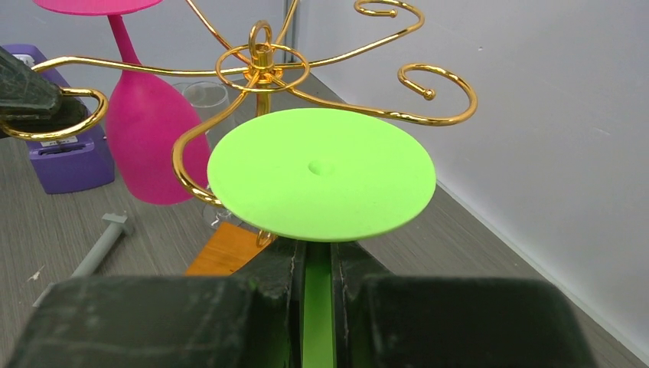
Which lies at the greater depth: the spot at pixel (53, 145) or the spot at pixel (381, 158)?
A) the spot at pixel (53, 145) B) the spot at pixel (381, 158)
A)
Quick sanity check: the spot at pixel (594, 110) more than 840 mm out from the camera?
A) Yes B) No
B)
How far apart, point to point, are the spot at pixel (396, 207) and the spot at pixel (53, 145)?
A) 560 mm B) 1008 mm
A)
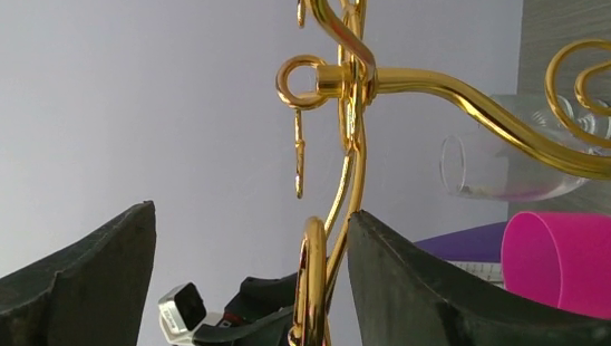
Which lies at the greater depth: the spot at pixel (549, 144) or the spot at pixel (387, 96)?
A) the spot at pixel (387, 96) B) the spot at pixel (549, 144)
A)
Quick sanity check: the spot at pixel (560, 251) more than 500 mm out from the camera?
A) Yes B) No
B)
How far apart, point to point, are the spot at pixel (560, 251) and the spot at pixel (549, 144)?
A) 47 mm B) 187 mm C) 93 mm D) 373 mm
B)
